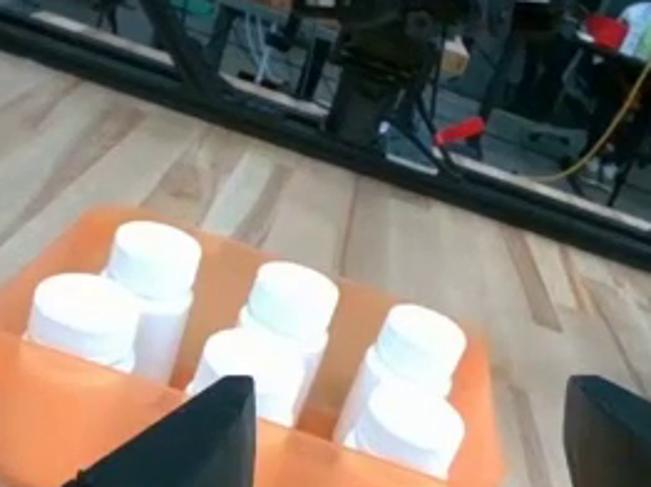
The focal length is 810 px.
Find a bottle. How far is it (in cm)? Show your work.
Position in the image: (85, 319)
Edge pixels: (33, 298), (134, 331)
Size in pixels = √((134 - 33)² + (331 - 298)²) = 106 px
Physical size ≈ 3.4 cm
Depth = focal length × physical size / size in pixels = 810 × 3.4 / 106 = 26.0 cm
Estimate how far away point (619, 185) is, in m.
4.211
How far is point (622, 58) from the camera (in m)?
4.082
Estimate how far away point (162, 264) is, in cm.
28.2
